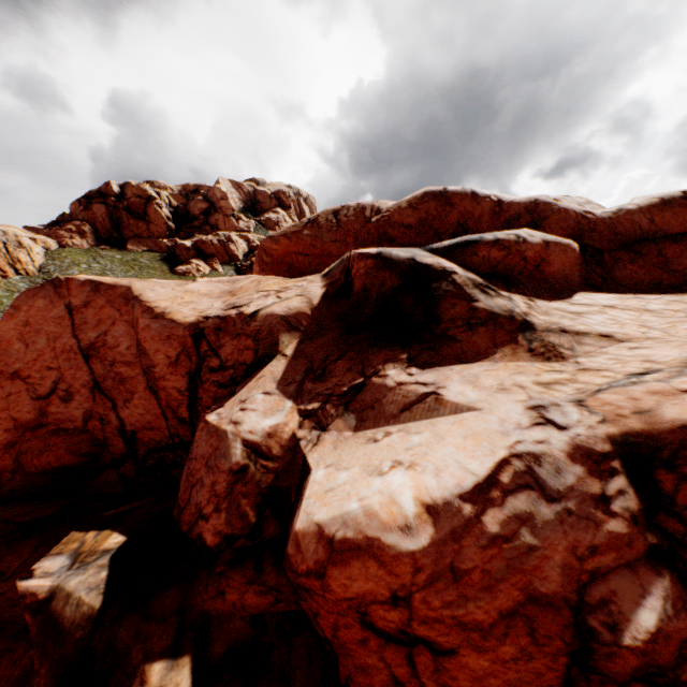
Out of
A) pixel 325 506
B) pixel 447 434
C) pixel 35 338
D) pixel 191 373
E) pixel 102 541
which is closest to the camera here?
pixel 325 506

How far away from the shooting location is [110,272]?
5091cm

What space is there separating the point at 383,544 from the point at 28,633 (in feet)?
39.1

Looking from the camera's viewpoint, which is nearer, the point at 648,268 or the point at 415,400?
the point at 415,400

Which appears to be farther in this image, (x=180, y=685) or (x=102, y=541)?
(x=102, y=541)

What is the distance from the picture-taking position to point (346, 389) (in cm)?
1217

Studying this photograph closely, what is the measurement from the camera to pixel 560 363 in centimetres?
1071

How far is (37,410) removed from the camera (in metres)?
17.9

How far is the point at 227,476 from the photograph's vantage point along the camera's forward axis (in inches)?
396

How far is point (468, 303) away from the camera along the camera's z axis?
13273mm

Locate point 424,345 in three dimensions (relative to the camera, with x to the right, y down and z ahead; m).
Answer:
(3.09, 0.06, 13.09)

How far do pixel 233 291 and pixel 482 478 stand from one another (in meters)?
15.9

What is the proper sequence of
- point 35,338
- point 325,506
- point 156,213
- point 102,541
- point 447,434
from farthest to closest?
point 156,213 → point 35,338 → point 102,541 → point 447,434 → point 325,506

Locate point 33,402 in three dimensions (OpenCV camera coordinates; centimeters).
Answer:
(-1614, 305, 1791)

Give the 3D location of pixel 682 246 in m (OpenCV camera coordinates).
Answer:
(16.19, -4.64, 16.42)

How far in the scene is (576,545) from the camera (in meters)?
5.97

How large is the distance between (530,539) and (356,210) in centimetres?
2198

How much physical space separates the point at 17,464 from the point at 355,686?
19847 millimetres

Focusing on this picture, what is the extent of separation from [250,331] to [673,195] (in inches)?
905

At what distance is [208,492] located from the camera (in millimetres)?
10219

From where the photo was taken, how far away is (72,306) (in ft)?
60.3

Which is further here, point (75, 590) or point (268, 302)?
point (268, 302)

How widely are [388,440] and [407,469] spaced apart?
2.12 m
